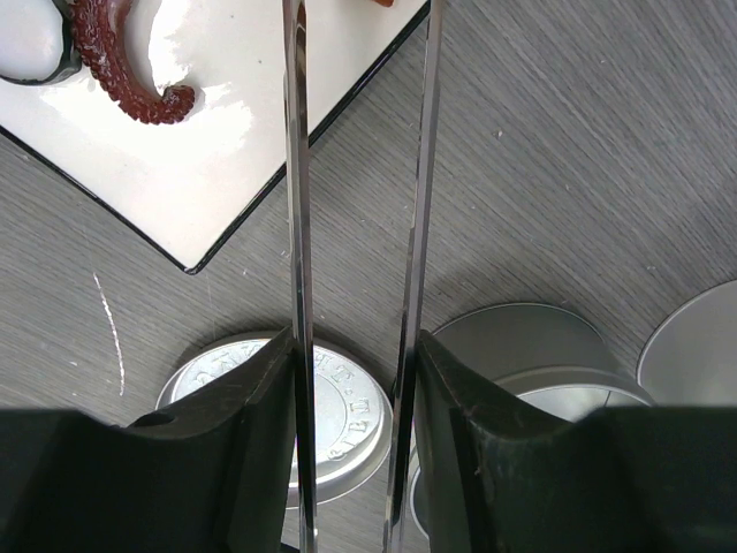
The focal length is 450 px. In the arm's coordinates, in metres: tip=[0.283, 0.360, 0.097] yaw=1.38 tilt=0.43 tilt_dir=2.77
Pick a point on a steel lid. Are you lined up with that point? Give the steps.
Steel lid: at (351, 403)
Going straight down, the gripper lands at: (344, 245)
Offset right in the image ≈ 0.003 m
Offset up in the image ≈ -0.103 m
Image right, in the arm's axes = (cos(yaw), sin(yaw)) = (cos(1.38), sin(1.38)) = (0.190, 0.982)
Image up, in the arm's axes = (-sin(yaw), cos(yaw)) = (-0.982, 0.190)
Move = offset right × image right + offset up × image up = 0.003 × (0.190, 0.982) + (-0.103) × (-0.982, 0.190) = (0.102, -0.017) m
Target = tip + move = (0.283, 0.360) + (0.102, -0.017) = (0.385, 0.343) m
Length of the move = √(0.102² + (-0.017)²) = 0.103 m
Lined up (within 0.02 m)? 0.103 ≥ 0.02, so no
